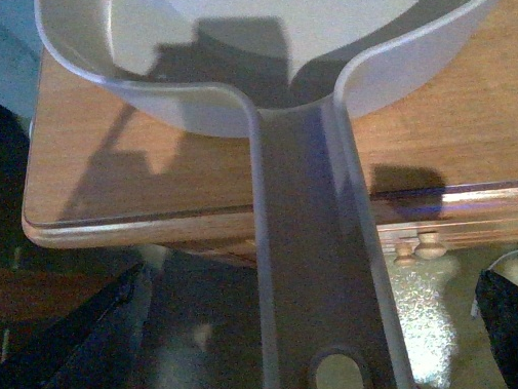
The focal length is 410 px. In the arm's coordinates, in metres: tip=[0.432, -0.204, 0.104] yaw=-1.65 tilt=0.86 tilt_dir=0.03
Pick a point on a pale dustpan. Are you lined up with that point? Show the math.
Pale dustpan: at (255, 36)
Going straight down, the gripper lands at: (312, 286)
Error right in the picture ≈ -0.029 m
Error up in the picture ≈ 0.134 m
Picture right, in the arm's axes = (cos(yaw), sin(yaw)) = (cos(-1.65), sin(-1.65)) = (-0.079, -0.997)
Picture up, in the arm's axes = (-sin(yaw), cos(yaw)) = (0.997, -0.079)
Move = error right × picture right + error up × picture up = -0.029 × (-0.079, -0.997) + 0.134 × (0.997, -0.079) = (0.136, 0.018) m
Goal = tip + move = (0.432, -0.204) + (0.136, 0.018) = (0.568, -0.186) m
Length of the move = √(0.136² + 0.018²) = 0.137 m
Lined up (within 0.02 m)? 0.137 ≥ 0.02, so no
